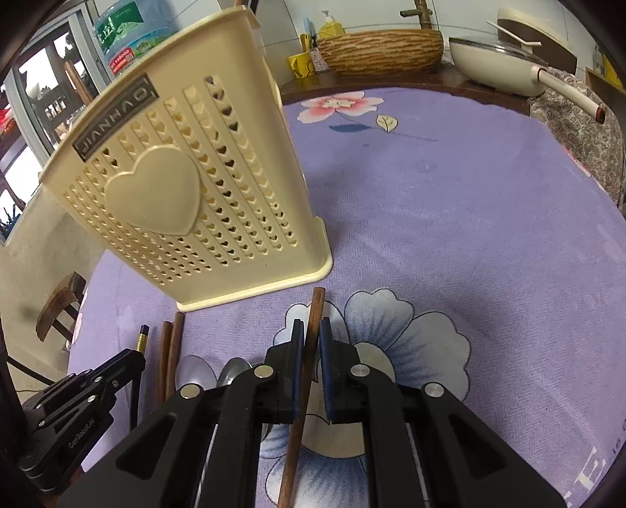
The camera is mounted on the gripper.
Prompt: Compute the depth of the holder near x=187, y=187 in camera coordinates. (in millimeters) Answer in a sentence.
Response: From the viewpoint of this photo, the holder near x=187, y=187 is 93 mm away.

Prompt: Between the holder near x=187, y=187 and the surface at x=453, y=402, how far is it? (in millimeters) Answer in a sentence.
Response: The distance from the surface at x=453, y=402 to the holder near x=187, y=187 is 131 mm.

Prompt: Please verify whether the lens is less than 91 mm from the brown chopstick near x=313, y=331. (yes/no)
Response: No

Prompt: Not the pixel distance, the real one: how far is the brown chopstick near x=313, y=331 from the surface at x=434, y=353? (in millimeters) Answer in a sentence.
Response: The distance separating the brown chopstick near x=313, y=331 and the surface at x=434, y=353 is roughly 68 mm.

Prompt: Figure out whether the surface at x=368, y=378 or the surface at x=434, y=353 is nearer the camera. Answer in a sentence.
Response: Of the surface at x=368, y=378 and the surface at x=434, y=353, the one nearer the lens is the surface at x=368, y=378.

